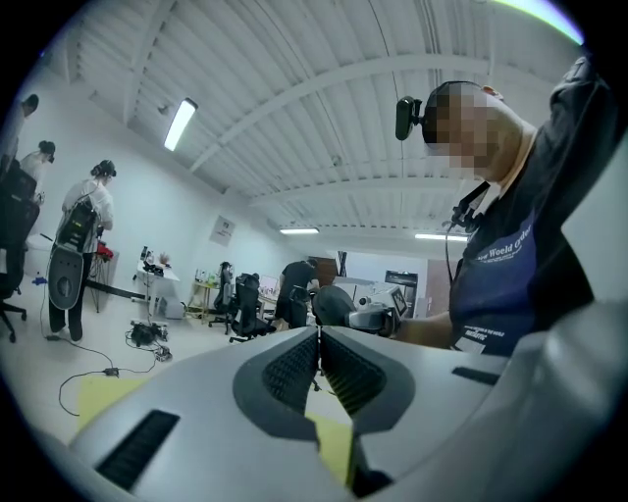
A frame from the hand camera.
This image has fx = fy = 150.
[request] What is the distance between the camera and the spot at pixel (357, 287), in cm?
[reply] 456.7
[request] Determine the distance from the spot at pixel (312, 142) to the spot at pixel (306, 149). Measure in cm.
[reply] 14.7
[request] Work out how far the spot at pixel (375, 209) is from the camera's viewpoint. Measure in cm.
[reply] 276.7
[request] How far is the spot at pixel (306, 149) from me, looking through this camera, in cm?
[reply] 179.7
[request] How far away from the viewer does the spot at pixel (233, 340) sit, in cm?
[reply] 200.6
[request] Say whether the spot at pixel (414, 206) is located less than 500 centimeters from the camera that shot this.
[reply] Yes.
